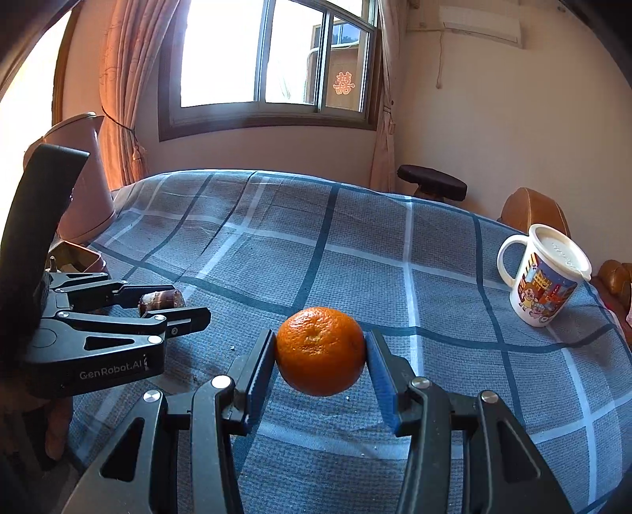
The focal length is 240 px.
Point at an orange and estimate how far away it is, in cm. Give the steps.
Pixel: (321, 350)
Opposite edges: (275, 351), (365, 351)
Size in the image = 365 - 275 = 90 px
Actual size ≈ 4.2 cm
Depth = focal length * actual size / size in the image = 240 * 4.2 / 90 = 11.2 cm
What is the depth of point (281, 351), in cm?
10.8
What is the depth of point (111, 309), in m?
0.178
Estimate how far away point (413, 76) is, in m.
1.651
